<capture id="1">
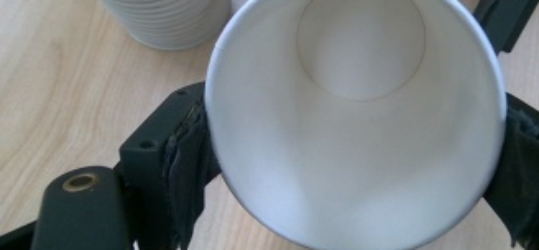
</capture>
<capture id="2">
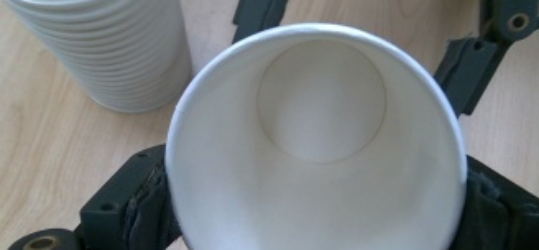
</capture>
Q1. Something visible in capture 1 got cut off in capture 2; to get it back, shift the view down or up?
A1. down

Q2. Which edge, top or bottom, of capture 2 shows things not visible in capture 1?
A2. top

